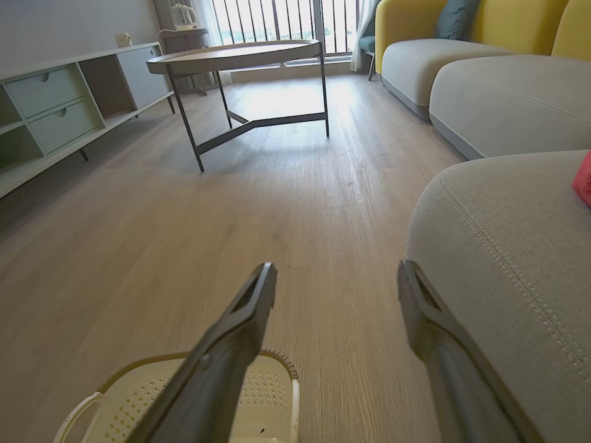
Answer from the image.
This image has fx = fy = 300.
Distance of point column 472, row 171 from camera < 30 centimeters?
no
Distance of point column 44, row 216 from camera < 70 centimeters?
no
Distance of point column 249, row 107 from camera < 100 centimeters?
no
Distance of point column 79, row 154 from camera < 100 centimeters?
no
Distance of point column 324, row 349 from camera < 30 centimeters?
no
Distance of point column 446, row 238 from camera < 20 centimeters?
no
